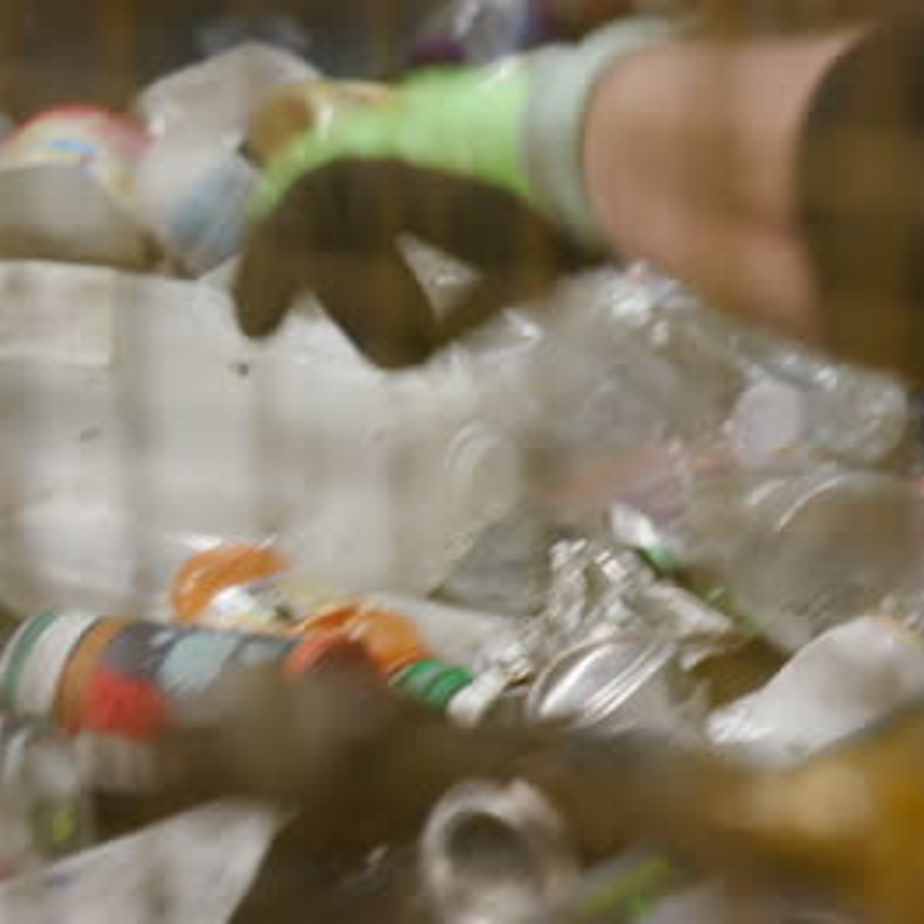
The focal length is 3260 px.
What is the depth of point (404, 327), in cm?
139.6
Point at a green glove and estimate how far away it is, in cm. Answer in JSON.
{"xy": [484, 127], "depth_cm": 129.6}
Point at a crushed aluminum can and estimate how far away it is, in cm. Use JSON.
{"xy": [617, 687], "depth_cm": 155.3}
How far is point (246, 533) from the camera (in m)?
1.687
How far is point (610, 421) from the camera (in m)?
1.600
